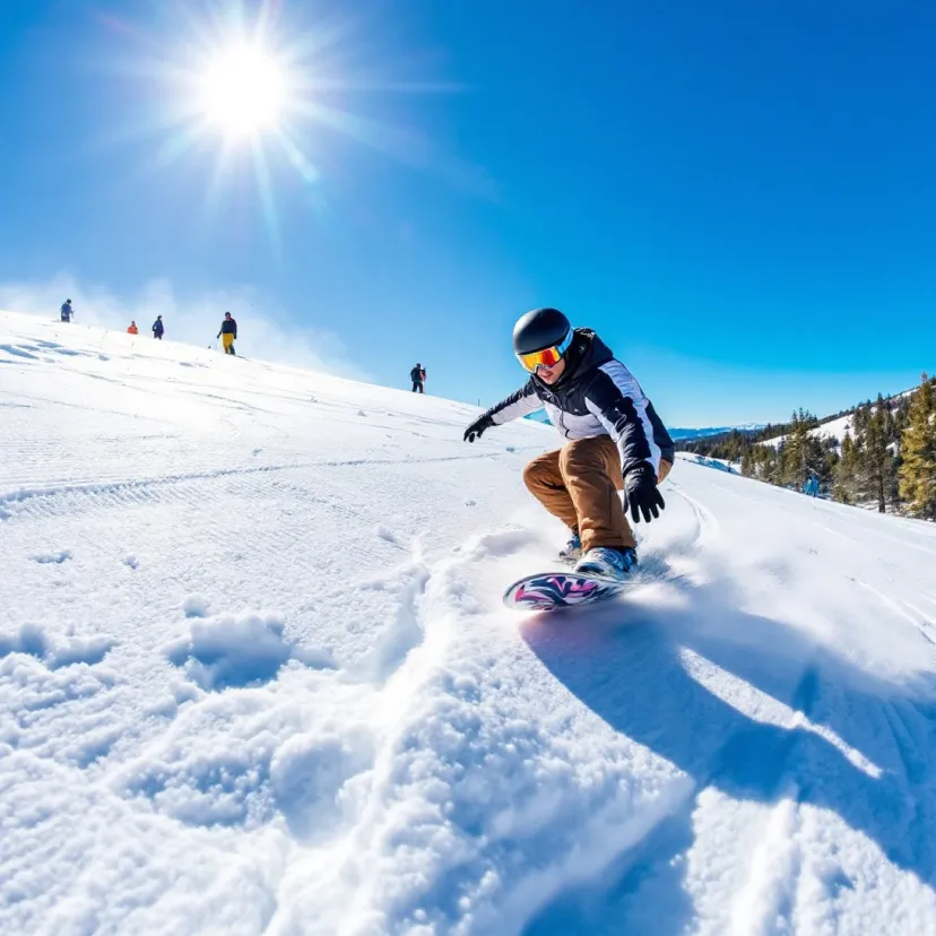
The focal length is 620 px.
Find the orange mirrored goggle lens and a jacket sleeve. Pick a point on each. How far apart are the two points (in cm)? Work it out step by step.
Orange mirrored goggle lens: at (544, 356), depth ≈ 275.8 cm
Jacket sleeve: at (623, 415), depth ≈ 259.9 cm
Difference across the image ≈ 41.7 cm
Depth difference = 275.8 - 259.9 = 15.9 cm
Distance = √(difference across the image² + depth difference²) = √(41.7² + 15.9²) = 44.6 cm
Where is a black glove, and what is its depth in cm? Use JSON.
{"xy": [642, 493], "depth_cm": 232.8}
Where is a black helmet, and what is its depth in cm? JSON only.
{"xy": [539, 330], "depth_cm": 273.5}
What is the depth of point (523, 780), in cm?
137.9
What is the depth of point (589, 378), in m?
2.735
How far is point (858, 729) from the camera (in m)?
1.620
